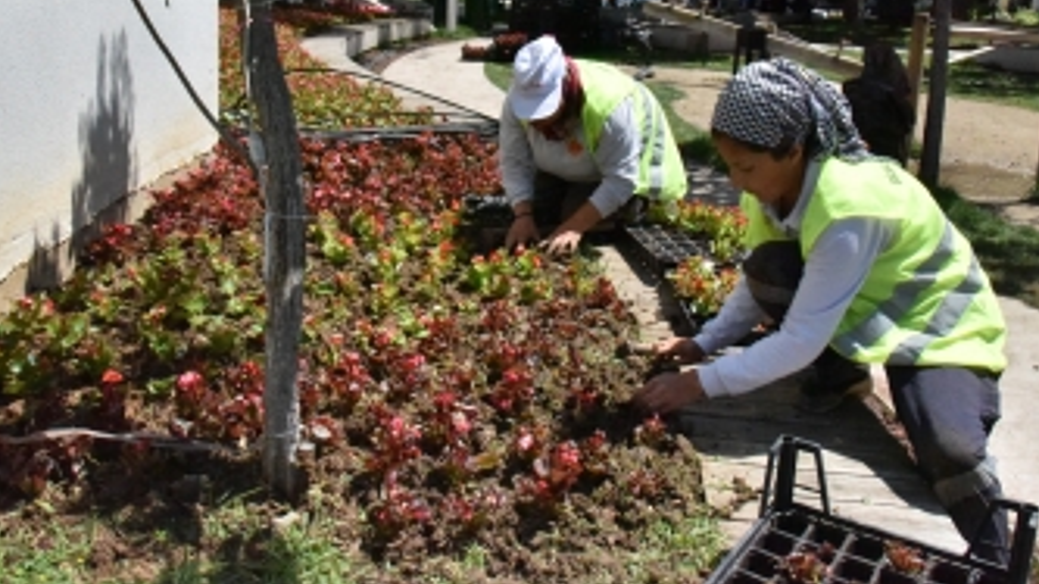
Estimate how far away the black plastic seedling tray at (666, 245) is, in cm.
605.5
